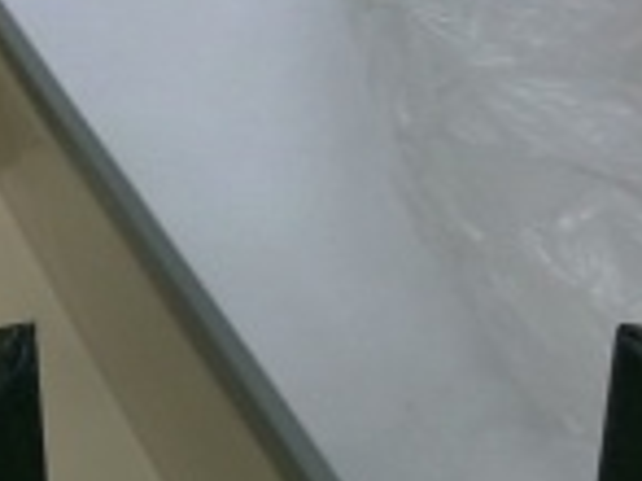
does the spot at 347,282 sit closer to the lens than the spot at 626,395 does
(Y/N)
N
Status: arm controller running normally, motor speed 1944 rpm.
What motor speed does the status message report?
The reported motor speed is 1944 rpm.
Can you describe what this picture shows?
A blurry close-up shows a pale flat surface with a grey edge, crinkled clear plastic lying on the right, a beige area at the lower left, and two dark gripper fingers at the sides.
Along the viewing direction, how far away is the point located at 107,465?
~24.0cm
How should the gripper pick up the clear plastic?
Pinch a raised fold gently and lift slowly, since thin, crinkly plastic can slip or tear.
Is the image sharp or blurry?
The image is blurry, with soft edges and little fine detail.
